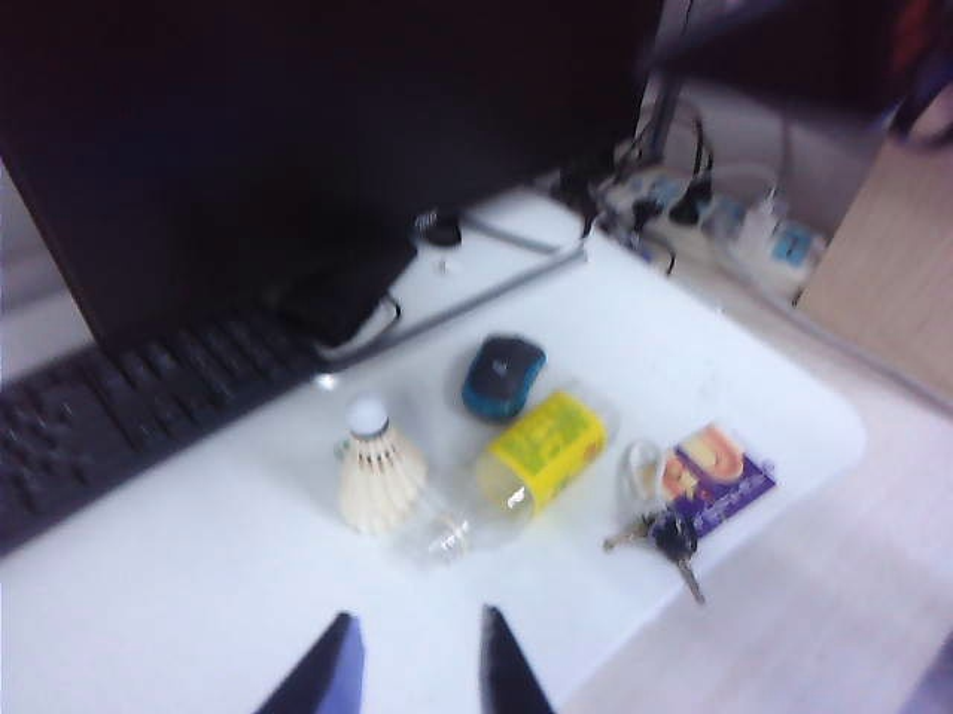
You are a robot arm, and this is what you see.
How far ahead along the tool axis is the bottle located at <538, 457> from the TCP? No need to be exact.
Around 0.32 meters
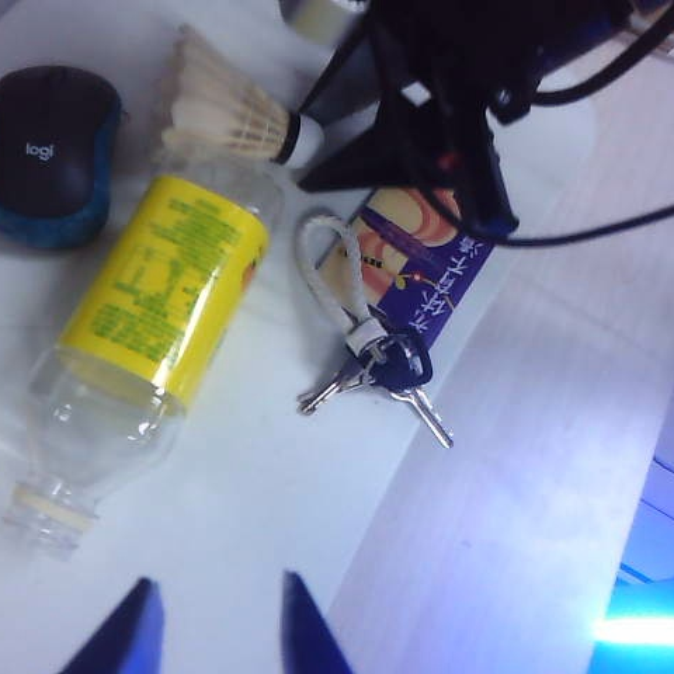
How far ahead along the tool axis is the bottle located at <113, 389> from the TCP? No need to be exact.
Around 0.13 meters
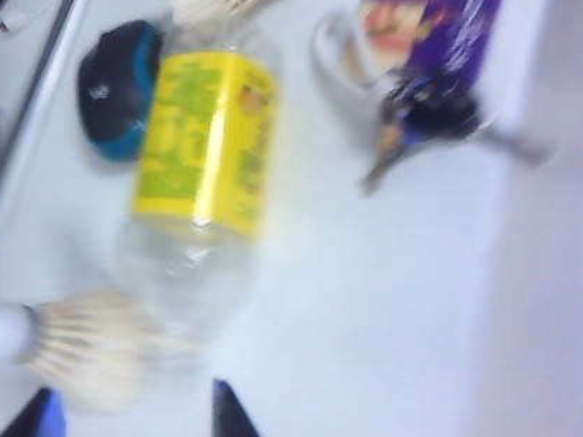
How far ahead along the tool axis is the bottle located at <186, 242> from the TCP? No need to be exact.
Around 0.17 meters
